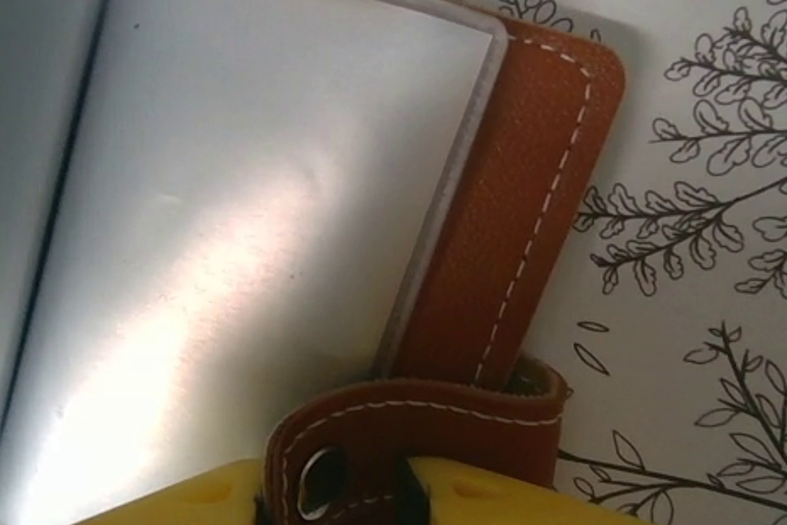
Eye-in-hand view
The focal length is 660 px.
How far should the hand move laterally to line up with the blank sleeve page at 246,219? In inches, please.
Left 0.5 inches.
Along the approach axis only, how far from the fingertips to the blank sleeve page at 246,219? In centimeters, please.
0.8 centimeters.
